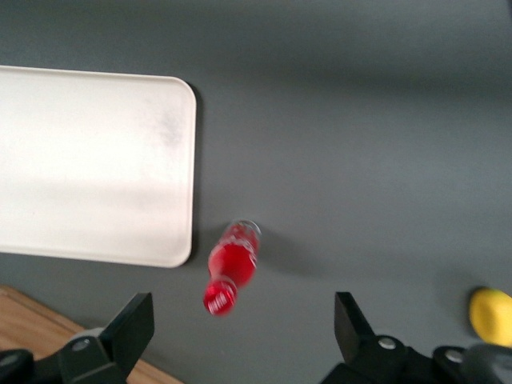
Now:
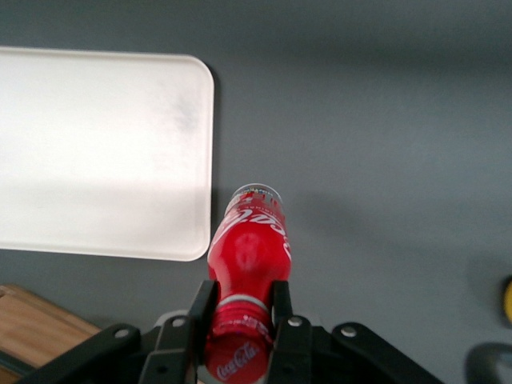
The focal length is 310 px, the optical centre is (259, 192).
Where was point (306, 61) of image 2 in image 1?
[282, 82]
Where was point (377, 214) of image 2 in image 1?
[348, 227]
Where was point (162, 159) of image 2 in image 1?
[148, 171]
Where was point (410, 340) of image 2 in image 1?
hidden
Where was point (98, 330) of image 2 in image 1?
[85, 330]
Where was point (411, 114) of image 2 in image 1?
[380, 133]
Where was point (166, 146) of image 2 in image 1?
[151, 159]
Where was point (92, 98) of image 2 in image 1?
[84, 113]
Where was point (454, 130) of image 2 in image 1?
[421, 149]
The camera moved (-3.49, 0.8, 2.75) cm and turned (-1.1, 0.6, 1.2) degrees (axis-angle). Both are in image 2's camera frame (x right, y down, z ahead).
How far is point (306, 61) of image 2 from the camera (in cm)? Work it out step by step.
Same point in image 1: (282, 82)
Lens distortion: small
Corrected for the turn = (282, 82) rotated by (1.1, -0.6, -1.2) degrees = (277, 75)
Disparity in x = 277 - 306 = -29 px
Pixels from centre = 277 - 259 = 18 px
Depth = (focal length × move right - pixels from centre × move ahead) / disparity = (310 × (-3.49) - 18 × 2.75) / (-29) = (-1081.9 - 49.5) / (-29) = -1131.4 / (-29) = 39.0 cm
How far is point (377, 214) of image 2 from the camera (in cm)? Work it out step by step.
Same point in image 1: (348, 227)
Lens distortion: small
Corrected for the turn = (348, 227) rotated by (1.1, -0.6, -1.2) degrees = (345, 219)
Disparity in x = 345 - 377 = -32 px
Pixels from centre = 345 - 259 = 86 px
Depth = (focal length × move right - pixels from centre × move ahead) / disparity = (310 × (-3.49) - 86 × 2.75) / (-32) = (-1081.9 - 236.5) / (-32) = -1318.4 / (-32) = 41.2 cm
